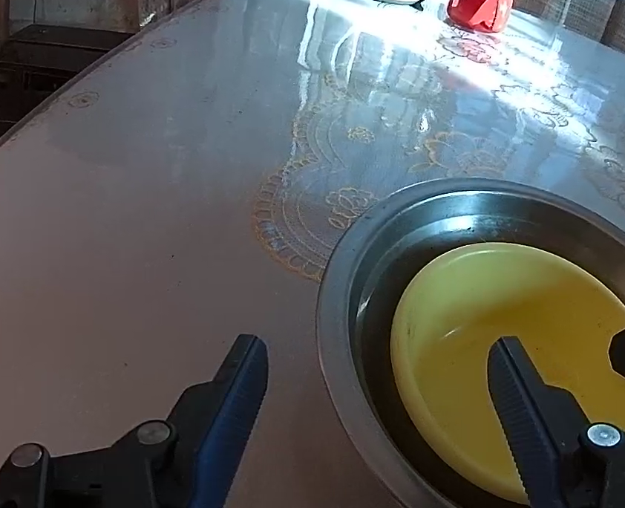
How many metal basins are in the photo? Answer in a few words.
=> One metal basin
Can you tell how far point (611, 41) is from the camera in centimeters?
=> 89.1 centimetres
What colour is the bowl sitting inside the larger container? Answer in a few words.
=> Yellow
how far away is point (99, 340) from the camera in this shot
Give it in centimeters.
=> 18.2 centimetres
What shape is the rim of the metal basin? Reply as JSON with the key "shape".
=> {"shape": "round"}
how much farther is point (64, 120) compared to the wide steel basin at (350, 269)
Give it in centimeters.
=> 13.0 centimetres
